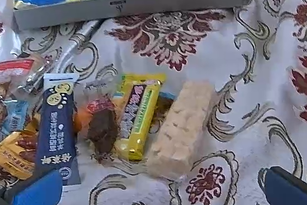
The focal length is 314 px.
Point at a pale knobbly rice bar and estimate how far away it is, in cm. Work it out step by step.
Pixel: (181, 132)
Edge pixels: (163, 120), (202, 140)
Span in the image = √((202 - 163)² + (140 - 120)²) = 44 px
Actual span ≈ 4.1 cm
Depth = focal length · actual span / span in the image = 314 · 4.1 / 44 = 29.3 cm
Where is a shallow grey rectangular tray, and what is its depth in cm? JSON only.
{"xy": [130, 6], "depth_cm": 43.8}
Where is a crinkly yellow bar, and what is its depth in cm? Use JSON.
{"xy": [139, 115], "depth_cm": 31.3}
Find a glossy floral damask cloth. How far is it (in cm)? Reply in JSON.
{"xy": [306, 65], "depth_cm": 31.7}
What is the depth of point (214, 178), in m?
0.235
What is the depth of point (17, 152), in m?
0.297
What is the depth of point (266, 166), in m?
0.251
